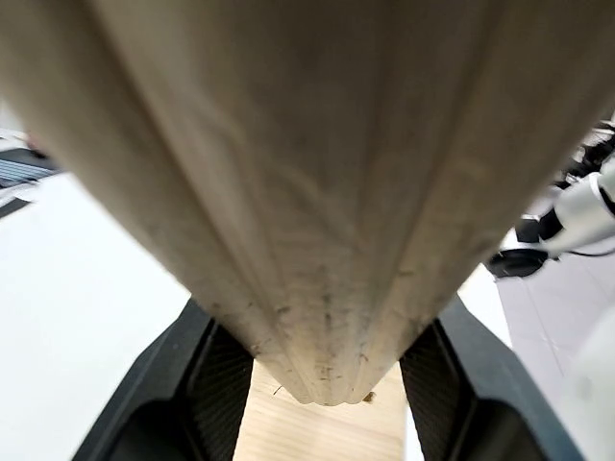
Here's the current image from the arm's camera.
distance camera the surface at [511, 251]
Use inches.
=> I'd estimate 15.9 in.
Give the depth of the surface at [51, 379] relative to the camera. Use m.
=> 0.307 m or so.
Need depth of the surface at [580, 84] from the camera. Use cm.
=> 3.1 cm.
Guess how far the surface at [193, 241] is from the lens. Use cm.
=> The depth is 4.7 cm.
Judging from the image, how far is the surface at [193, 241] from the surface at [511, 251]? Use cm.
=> Roughly 45.8 cm in a straight line.
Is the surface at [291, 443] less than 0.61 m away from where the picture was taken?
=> yes
